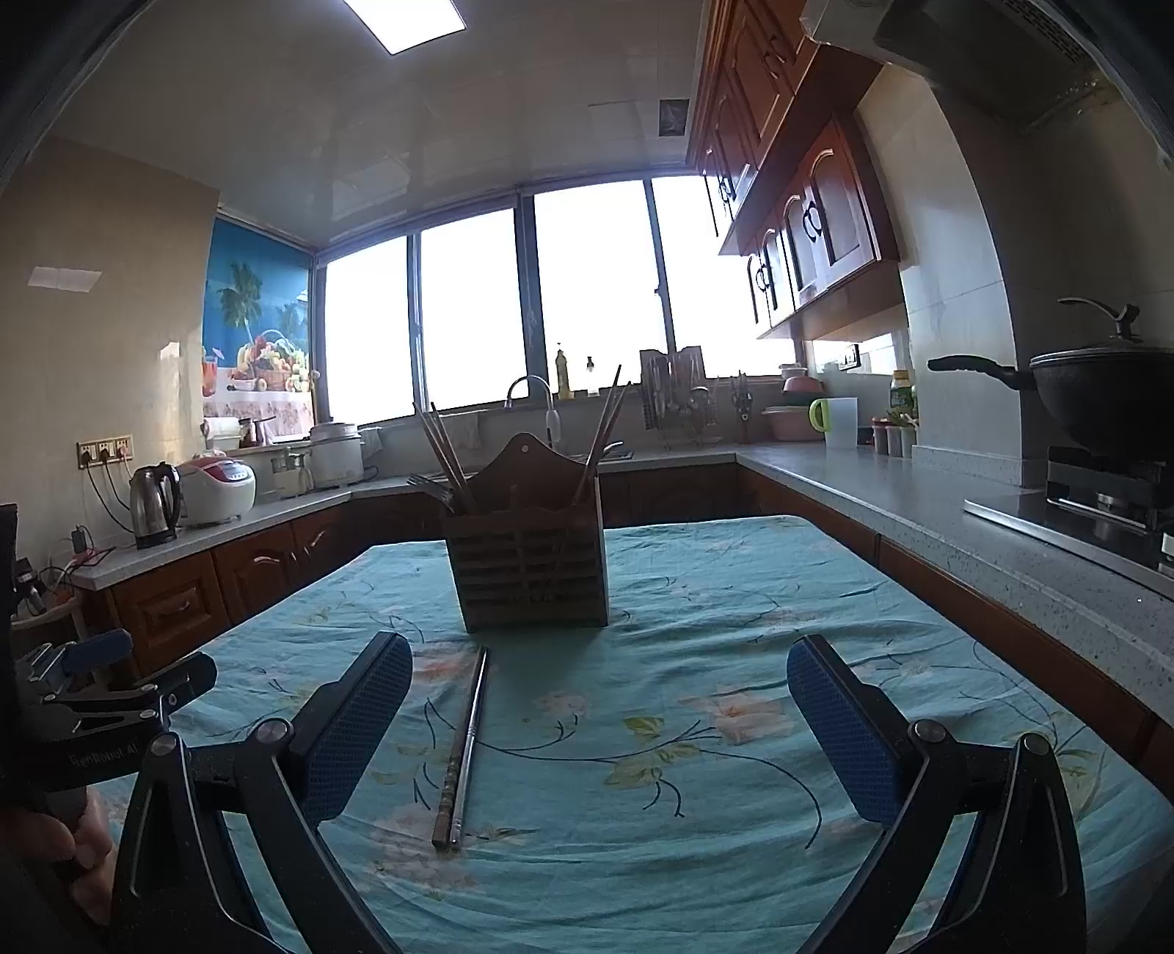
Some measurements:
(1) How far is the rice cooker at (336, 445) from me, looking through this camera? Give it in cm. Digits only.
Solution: 182.0
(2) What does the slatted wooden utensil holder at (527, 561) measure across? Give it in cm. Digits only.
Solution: 14.7
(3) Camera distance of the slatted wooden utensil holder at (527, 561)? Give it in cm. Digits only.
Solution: 40.7
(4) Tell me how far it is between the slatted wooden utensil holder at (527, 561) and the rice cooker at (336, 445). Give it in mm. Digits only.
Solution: 1837
